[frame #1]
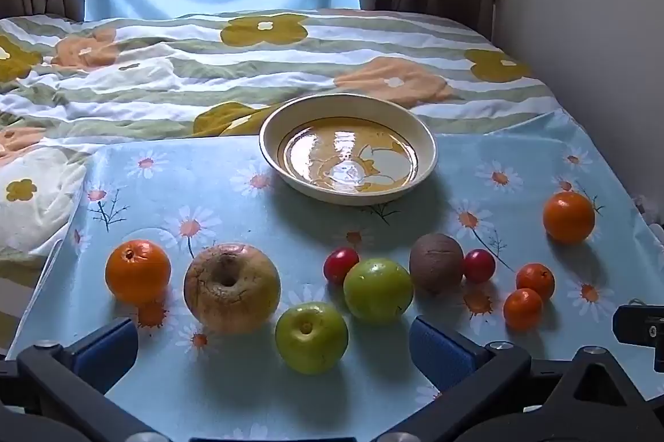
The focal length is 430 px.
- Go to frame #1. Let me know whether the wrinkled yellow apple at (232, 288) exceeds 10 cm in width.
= No.
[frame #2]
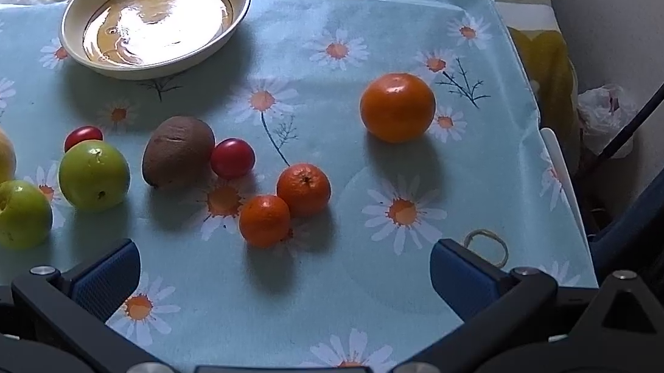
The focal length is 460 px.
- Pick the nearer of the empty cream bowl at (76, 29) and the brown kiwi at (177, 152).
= brown kiwi
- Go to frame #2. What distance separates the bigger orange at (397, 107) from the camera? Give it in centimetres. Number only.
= 34.1
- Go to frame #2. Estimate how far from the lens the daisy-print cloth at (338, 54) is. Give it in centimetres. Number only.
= 43.6
